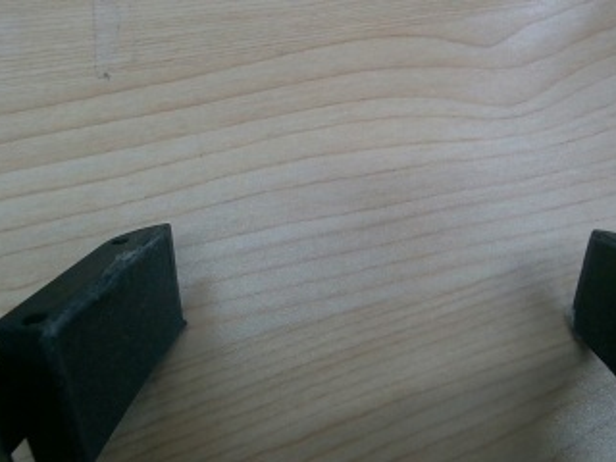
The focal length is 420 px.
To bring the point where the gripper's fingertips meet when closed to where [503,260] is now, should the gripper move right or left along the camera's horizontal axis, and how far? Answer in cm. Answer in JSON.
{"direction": "right", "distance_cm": 3.1}

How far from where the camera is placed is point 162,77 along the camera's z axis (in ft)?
0.43

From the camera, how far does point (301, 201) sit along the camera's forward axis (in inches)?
4.41

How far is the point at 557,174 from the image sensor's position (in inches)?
4.36

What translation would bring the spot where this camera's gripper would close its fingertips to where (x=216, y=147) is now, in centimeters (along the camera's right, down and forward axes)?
(-4.3, -3.1, 0.8)

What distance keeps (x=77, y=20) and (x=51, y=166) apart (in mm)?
57

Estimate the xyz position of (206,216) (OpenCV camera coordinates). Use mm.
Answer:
(-26, -4, 112)

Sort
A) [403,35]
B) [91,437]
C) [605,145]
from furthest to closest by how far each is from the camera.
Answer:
[403,35], [605,145], [91,437]

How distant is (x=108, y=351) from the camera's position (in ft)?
0.23

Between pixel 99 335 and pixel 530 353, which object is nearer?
pixel 99 335

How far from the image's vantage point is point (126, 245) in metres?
0.08

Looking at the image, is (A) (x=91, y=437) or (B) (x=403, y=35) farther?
(B) (x=403, y=35)

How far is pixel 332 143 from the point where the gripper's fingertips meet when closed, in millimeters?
35

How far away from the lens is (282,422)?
0.09 m

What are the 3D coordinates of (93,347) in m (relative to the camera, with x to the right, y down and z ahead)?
(-0.033, 0.018, 0.066)

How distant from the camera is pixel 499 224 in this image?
106 mm

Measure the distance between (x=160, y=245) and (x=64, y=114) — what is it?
0.239ft

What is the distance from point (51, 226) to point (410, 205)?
95 millimetres

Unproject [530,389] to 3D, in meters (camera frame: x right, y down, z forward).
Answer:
(0.049, 0.035, 0.089)

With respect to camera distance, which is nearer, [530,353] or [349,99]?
[530,353]

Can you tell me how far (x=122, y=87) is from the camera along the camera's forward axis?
132mm

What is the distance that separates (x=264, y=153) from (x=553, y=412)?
0.314 feet

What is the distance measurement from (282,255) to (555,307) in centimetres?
6.8

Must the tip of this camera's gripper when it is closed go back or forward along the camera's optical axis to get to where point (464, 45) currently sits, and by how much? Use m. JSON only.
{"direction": "forward", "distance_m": 0.019}

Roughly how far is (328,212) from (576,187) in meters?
0.07

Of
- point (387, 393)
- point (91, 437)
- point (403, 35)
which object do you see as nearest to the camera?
point (91, 437)

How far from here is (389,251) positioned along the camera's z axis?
0.10 metres
